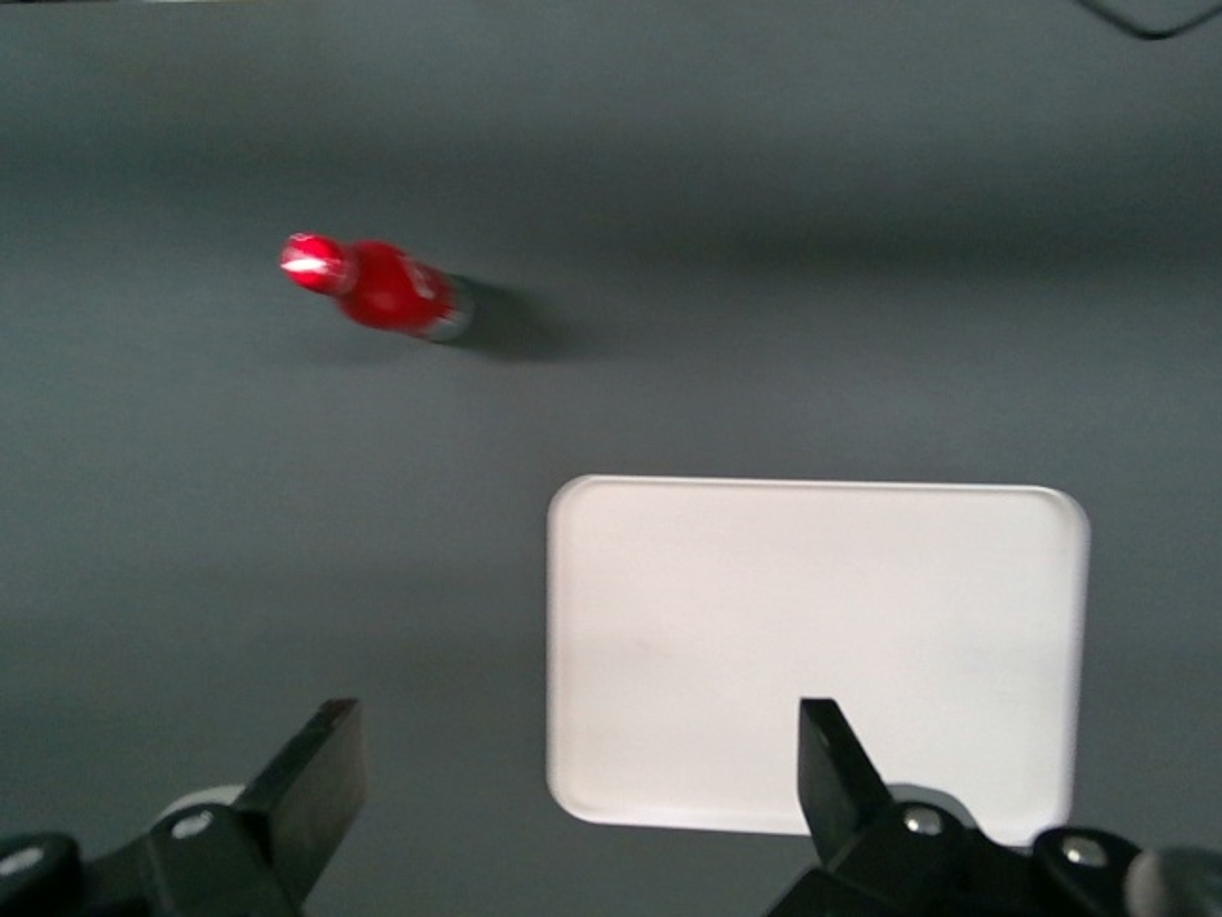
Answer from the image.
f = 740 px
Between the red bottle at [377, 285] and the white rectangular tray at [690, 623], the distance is 317 millimetres.
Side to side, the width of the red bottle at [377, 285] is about 52 millimetres.
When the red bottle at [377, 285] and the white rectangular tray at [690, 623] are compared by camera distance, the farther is the white rectangular tray.
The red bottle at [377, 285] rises 161 millimetres from the table.
